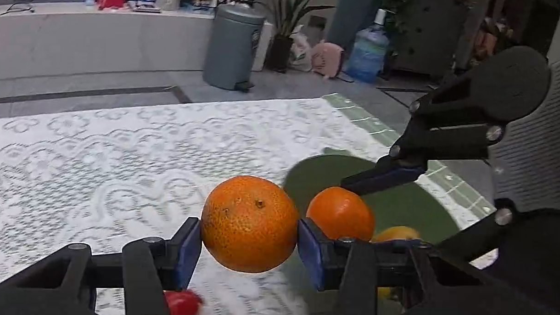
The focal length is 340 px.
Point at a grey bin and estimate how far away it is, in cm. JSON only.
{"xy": [237, 27], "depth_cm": 158.8}
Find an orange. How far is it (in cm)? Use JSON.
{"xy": [249, 217], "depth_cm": 14.1}
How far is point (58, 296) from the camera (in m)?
0.06
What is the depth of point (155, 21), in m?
1.58
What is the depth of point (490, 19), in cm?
396.6
